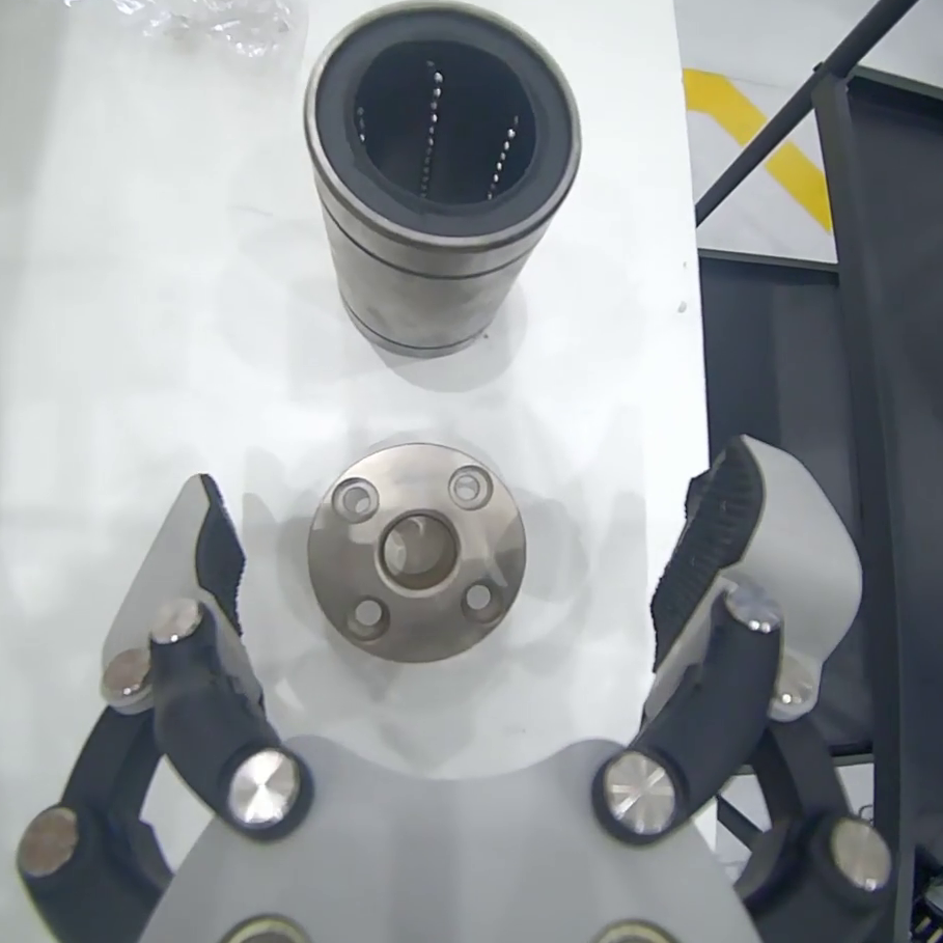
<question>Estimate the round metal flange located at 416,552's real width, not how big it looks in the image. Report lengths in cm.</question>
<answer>5.5 cm.</answer>
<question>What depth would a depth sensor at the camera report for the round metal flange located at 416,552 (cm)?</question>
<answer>12.3 cm.</answer>
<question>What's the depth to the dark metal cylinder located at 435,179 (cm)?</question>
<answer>13.1 cm.</answer>
